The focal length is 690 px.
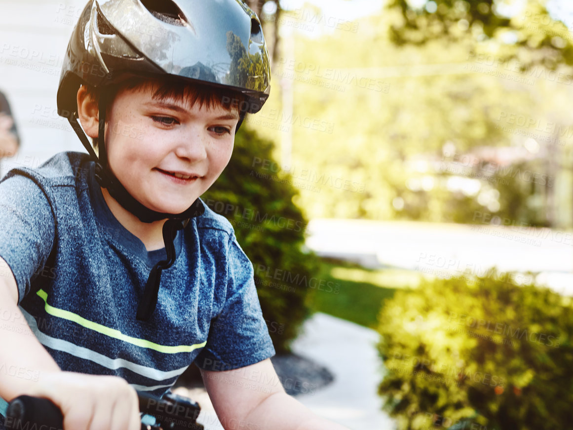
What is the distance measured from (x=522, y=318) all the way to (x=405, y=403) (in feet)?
3.16

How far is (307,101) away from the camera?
1662 inches

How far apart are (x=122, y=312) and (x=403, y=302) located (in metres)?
3.68

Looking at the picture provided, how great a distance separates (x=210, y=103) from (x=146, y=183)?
23 cm

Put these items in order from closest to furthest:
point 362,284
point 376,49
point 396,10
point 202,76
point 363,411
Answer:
point 202,76
point 363,411
point 396,10
point 362,284
point 376,49

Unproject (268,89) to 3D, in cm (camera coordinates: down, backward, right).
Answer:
(-32, -175, -5)

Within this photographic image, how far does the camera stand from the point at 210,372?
1827mm

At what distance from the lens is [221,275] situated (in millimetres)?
1790

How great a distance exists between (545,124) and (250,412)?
45816 mm

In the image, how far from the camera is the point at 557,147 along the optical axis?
149 feet

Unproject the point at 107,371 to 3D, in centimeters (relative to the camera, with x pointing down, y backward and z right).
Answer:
(36, -155, -41)

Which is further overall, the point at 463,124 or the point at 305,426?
the point at 463,124

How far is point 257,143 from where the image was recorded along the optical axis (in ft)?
21.8

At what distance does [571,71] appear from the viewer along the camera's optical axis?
44.0ft

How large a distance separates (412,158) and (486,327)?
40440 mm

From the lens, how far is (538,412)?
4.40m

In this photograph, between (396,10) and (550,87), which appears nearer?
(396,10)

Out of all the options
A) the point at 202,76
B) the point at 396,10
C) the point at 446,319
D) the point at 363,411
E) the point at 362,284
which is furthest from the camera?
the point at 362,284

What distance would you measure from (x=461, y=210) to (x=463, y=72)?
7737 millimetres

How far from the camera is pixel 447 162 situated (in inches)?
1673

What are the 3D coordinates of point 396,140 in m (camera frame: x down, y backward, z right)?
(-4.68, -43.88, 6.86)

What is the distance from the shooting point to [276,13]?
807 cm

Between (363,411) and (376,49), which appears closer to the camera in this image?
(363,411)
